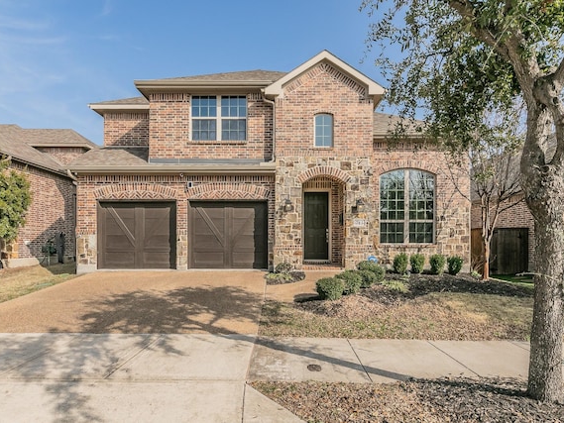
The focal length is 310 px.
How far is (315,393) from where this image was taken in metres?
3.67

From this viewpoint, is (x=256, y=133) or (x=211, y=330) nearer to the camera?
(x=211, y=330)

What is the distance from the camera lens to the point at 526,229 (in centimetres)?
1333

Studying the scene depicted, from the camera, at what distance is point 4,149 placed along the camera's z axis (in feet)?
41.1

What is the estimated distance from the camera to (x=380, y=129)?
41.0ft

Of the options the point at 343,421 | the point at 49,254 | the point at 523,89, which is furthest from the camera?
the point at 49,254

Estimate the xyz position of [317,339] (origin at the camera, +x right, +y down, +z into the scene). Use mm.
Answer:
(609, 2191, 5407)

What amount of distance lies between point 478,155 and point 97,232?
41.2ft

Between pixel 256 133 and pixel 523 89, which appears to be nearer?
pixel 523 89

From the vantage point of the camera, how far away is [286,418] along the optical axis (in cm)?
322

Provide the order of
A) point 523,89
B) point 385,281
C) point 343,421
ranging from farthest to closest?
point 385,281, point 523,89, point 343,421

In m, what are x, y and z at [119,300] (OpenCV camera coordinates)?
(-3.97, 2.17, 7.61)

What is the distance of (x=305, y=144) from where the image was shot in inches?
439

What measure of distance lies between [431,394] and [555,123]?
10.8ft

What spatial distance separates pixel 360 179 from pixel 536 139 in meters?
7.54

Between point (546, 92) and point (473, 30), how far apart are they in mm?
1139

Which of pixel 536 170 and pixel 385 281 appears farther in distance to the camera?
pixel 385 281

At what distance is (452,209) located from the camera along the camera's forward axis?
1205cm

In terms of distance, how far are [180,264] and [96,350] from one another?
6136 mm

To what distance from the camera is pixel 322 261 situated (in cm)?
1226

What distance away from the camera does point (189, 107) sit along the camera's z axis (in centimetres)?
1155

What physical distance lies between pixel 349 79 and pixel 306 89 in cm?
155

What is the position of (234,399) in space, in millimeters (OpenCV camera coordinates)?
(-541, 2133, 3556)
